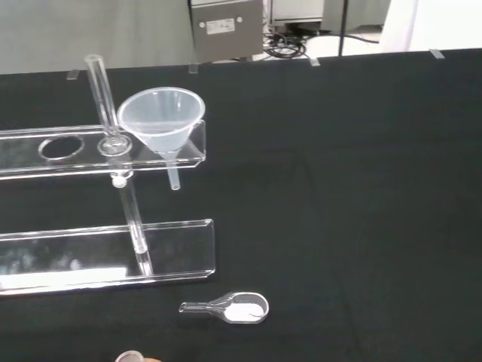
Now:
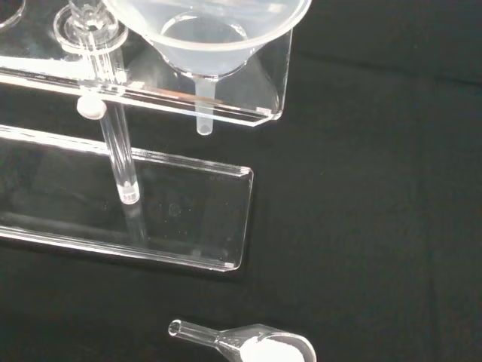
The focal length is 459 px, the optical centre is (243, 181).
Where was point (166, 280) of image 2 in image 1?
[172, 288]
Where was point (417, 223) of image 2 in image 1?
[318, 227]
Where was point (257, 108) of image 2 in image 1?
[194, 158]
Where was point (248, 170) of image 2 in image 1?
[209, 220]
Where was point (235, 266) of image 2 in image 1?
[212, 270]
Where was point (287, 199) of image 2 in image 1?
[237, 231]
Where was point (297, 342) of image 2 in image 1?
[254, 297]
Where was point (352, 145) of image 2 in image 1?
[271, 194]
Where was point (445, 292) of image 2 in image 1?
[341, 259]
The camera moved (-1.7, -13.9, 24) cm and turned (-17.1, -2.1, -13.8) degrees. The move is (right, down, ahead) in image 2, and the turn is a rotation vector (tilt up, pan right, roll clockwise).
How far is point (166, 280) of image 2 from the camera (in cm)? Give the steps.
In image 1: (172, 288)
Lens distortion: small
Without the rotation = (172, 288) rotated by (17.1, 2.1, 13.8) degrees = (184, 133)
Parallax in y = 133 - 280 = -147 px
Pixels from centre = 133 - 181 = -48 px
Depth = (focal length * move down - pixels from centre * move ahead) / parallax = (459 * (-13.9) - (-48) * 24) / (-147) = (-6380.1 - (-1152)) / (-147) = -5228.1 / (-147) = 35.6 cm
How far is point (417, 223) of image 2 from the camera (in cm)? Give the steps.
In image 1: (318, 227)
Lens distortion: small
Without the rotation = (318, 227) rotated by (17.1, 2.1, 13.8) degrees = (339, 109)
Parallax in y = 109 - 223 = -114 px
Pixels from centre = 109 - 181 = -72 px
Depth = (focal length * move down - pixels from centre * move ahead) / parallax = (459 * (-13.9) - (-72) * 24) / (-114) = (-6380.1 - (-1728)) / (-114) = -4652.1 / (-114) = 40.8 cm
